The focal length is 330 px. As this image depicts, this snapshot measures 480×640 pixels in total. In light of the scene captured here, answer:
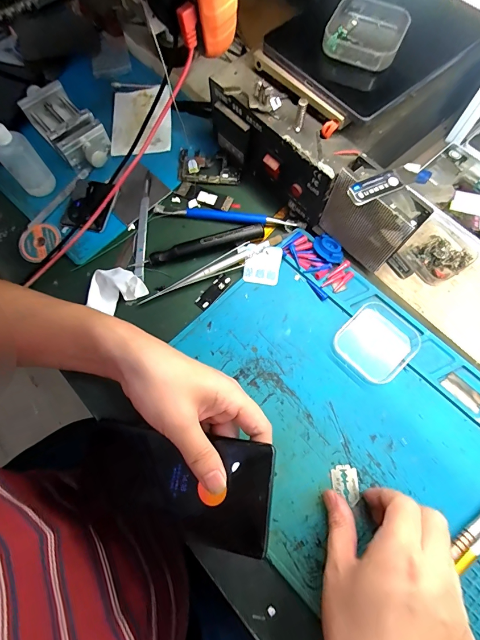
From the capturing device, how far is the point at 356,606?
189 millimetres

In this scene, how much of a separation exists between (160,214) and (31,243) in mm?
140

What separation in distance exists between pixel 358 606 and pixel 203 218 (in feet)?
1.149

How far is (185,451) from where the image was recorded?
0.762 feet

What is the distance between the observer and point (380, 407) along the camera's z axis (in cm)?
30.3

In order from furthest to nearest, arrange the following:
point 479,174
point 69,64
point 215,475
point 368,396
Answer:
point 69,64, point 479,174, point 368,396, point 215,475

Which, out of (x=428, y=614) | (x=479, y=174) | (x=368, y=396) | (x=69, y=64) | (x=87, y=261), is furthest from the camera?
(x=69, y=64)

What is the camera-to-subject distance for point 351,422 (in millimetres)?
298

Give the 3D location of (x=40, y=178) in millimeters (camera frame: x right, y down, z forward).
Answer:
(-223, -158, 368)

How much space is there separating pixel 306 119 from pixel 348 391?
249 mm

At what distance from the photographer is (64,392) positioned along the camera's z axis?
3.534 feet

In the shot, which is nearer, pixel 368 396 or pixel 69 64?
pixel 368 396

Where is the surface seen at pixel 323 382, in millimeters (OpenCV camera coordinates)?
(78, 59, 310)

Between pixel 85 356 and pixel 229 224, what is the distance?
0.203 metres

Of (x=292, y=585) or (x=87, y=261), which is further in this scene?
(x=87, y=261)

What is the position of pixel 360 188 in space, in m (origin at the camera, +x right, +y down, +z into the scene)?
(0.099, -0.108, 0.271)

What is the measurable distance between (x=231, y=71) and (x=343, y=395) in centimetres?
32.5

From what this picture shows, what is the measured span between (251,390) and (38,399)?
100.7cm

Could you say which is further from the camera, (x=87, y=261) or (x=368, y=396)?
(x=87, y=261)

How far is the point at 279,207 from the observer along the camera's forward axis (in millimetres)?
370

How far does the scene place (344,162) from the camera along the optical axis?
0.293 meters

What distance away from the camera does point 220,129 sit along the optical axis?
0.363m

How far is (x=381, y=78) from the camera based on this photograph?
29.2 cm
